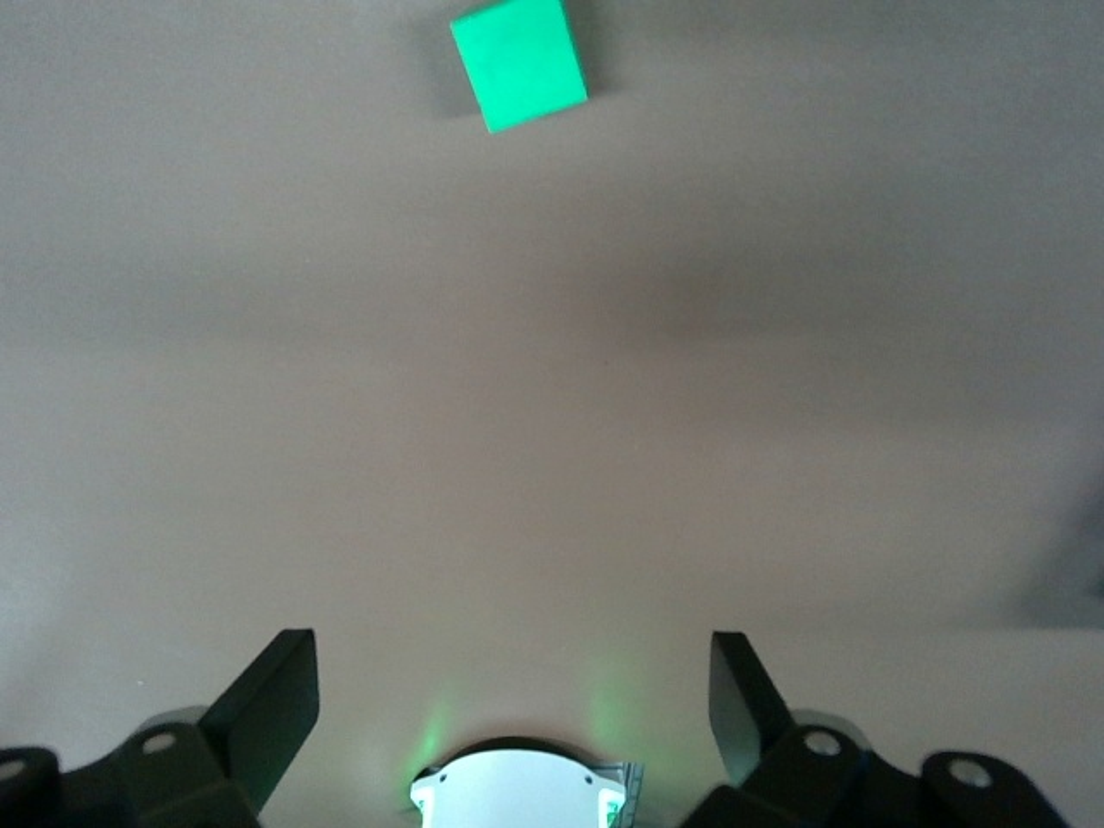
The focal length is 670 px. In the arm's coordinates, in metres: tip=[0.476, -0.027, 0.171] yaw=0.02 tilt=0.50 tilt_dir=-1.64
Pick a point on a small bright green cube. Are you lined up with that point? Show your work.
Small bright green cube: at (514, 43)
Spot straight below the gripper: (551, 342)
Error right in the picture ≈ -0.007 m
Error up in the picture ≈ 0.126 m
Picture right, in the arm's axes = (cos(yaw), sin(yaw)) = (cos(0.02), sin(0.02)) = (1.000, 0.020)
Picture up, in the arm's axes = (-sin(yaw), cos(yaw)) = (-0.020, 1.000)
Move = error right * picture right + error up * picture up = -0.007 * (1.000, 0.020) + 0.126 * (-0.020, 1.000) = (-0.010, 0.126) m
Target = tip + move = (0.476, -0.027) + (-0.010, 0.126) = (0.466, 0.099) m
Length of the move = sqrt((-0.010)^2 + 0.126^2) = 0.126 m
Lined up (within 0.02 m)? 0.126 >= 0.02, so no
